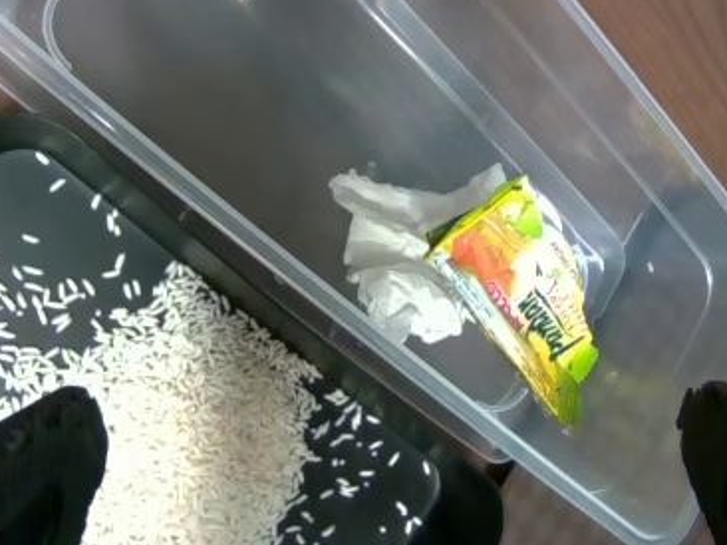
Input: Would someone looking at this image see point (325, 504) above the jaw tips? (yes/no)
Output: no
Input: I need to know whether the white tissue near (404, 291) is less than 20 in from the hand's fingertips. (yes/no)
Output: yes
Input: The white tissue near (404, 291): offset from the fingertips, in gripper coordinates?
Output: right: 0.3 in, down: 3.1 in, forward: 5.8 in
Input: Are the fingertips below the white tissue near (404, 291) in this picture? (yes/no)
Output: yes
